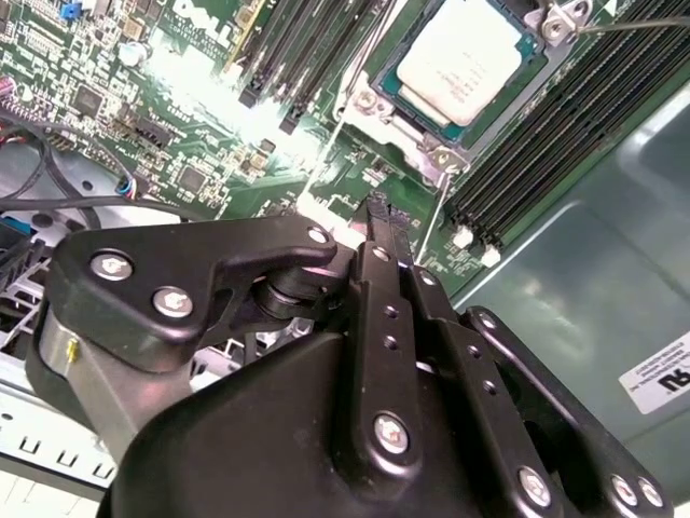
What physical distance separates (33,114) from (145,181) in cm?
5.8

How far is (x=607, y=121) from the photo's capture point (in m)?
0.200

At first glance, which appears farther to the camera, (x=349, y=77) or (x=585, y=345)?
(x=349, y=77)

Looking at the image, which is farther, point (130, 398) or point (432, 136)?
point (432, 136)

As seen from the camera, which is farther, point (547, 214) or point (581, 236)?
point (547, 214)

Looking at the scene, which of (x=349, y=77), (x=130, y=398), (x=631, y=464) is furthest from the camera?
(x=349, y=77)

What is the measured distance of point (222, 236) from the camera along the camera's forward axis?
0.305 feet

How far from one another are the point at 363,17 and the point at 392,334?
0.149m

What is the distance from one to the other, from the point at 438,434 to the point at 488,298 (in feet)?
0.570

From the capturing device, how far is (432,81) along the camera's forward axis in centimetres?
18.7

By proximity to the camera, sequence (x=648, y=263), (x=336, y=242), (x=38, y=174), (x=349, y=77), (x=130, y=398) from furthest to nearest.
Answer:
(x=38, y=174) → (x=349, y=77) → (x=648, y=263) → (x=336, y=242) → (x=130, y=398)

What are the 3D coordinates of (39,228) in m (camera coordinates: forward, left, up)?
(0.248, 0.178, 0.017)

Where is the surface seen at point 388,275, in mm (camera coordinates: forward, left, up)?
(111, -12, -5)

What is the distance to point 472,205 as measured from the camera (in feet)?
0.732

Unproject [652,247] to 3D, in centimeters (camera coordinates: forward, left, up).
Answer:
(16.9, -12.4, 0.4)

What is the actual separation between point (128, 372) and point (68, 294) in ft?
0.050

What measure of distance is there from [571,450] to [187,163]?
203 millimetres

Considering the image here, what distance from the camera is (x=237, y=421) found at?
0.198 feet

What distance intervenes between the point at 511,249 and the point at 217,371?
16.7 centimetres

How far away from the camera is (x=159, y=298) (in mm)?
69

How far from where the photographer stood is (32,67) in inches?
7.66

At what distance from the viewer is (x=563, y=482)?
8.7 cm

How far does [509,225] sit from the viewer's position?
230 millimetres
